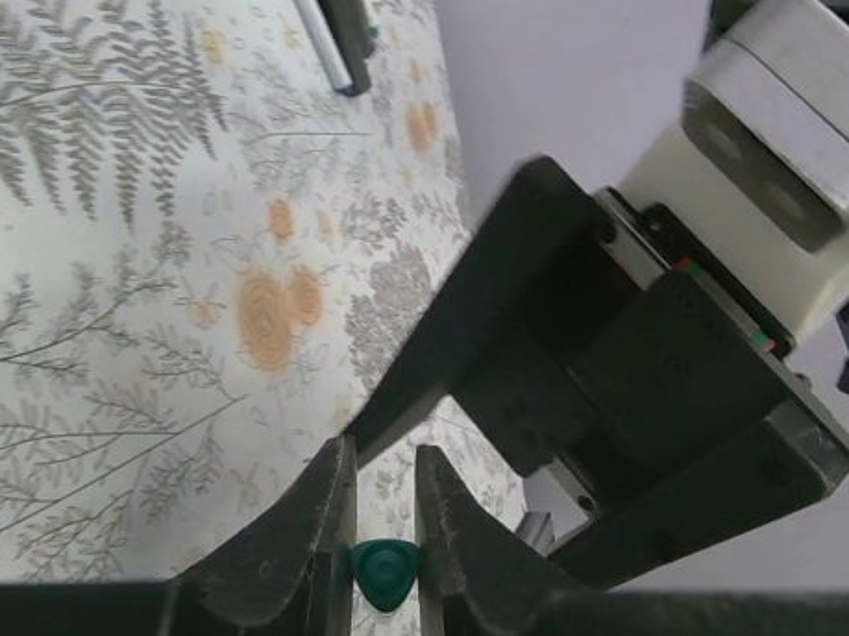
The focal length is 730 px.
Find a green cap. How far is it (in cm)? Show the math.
Pixel: (383, 562)
Edge pixels: (385, 540), (385, 612)
Apparent size = 612 − 540 = 72 px
Real size ≈ 1.3 cm
Distance from the camera = focal length × real size / apparent size = 730 × 1.3 / 72 = 13.2 cm
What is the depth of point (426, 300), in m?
0.517
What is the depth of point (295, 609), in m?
0.067
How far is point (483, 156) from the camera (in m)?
0.684
